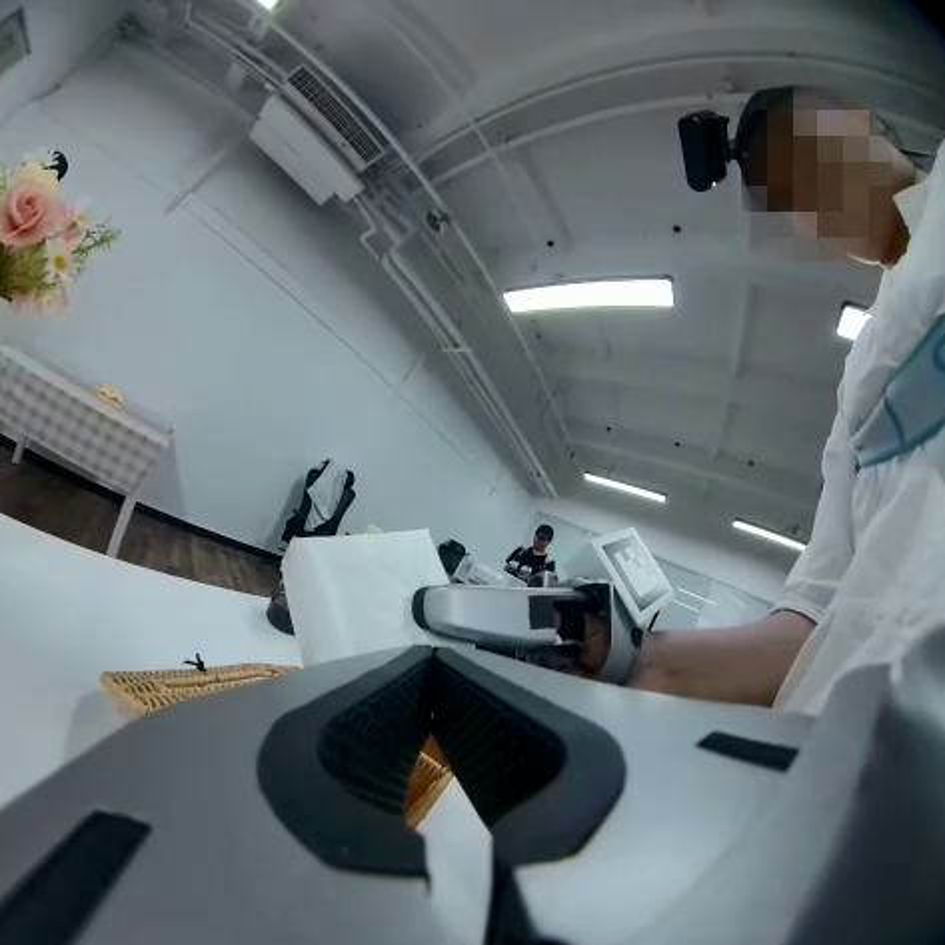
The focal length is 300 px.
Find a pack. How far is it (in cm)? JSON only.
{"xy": [362, 594], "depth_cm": 14.9}
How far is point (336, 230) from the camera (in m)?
2.007
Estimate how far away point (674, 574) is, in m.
3.874
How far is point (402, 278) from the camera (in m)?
2.183
